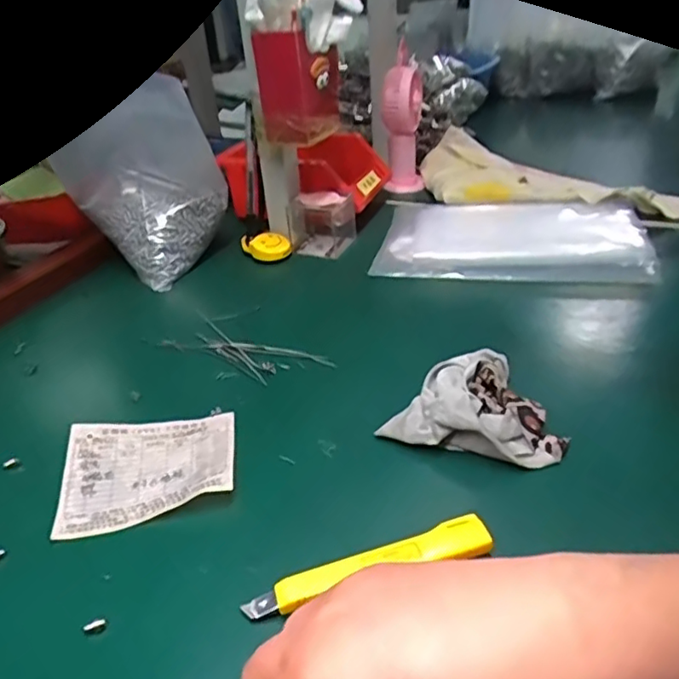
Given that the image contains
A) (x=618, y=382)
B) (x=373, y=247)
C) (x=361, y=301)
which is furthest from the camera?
(x=373, y=247)

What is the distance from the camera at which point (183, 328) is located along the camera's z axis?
0.549 metres

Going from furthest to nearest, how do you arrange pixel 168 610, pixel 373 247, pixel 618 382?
pixel 373 247 > pixel 618 382 > pixel 168 610

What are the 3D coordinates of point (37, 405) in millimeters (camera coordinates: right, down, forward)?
(-232, 51, 467)

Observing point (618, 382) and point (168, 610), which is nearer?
point (168, 610)

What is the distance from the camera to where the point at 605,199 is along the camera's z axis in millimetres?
685

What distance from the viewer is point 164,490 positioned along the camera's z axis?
0.379m

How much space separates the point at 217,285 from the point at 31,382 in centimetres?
20.4

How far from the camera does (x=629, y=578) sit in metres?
0.203

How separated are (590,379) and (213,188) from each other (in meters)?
0.422

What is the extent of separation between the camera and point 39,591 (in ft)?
1.070

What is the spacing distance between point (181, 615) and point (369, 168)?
59.5 centimetres

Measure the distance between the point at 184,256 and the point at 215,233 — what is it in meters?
0.052

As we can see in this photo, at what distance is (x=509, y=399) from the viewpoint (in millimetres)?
390

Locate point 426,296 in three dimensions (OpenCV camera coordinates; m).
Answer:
(0.084, -0.041, 0.585)

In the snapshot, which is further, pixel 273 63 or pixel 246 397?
pixel 273 63

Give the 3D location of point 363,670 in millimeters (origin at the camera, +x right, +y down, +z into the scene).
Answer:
(7, 104, 190)

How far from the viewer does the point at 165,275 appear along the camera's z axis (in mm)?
627

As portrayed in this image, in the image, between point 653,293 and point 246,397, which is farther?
point 653,293

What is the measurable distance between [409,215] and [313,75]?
8.16 inches

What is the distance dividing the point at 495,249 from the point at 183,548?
1.331 feet

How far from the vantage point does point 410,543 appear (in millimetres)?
316

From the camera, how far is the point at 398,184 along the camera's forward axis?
0.815 m
